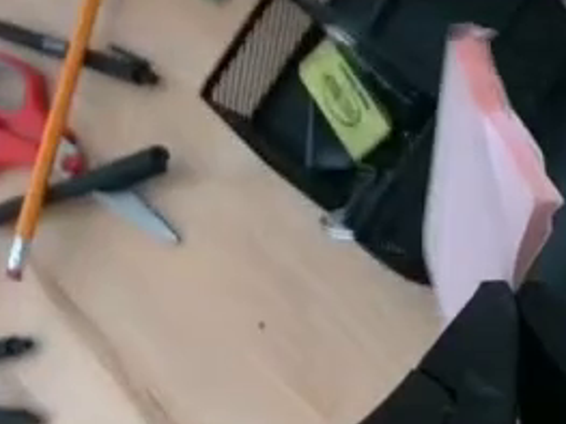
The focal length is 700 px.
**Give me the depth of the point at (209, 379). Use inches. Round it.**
around 12 in

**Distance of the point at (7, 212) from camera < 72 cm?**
yes

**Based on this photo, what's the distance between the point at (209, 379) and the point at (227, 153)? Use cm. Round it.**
around 10 cm

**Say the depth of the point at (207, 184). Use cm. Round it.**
around 32 cm

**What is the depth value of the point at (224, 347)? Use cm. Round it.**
around 30 cm

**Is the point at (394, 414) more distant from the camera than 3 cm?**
yes

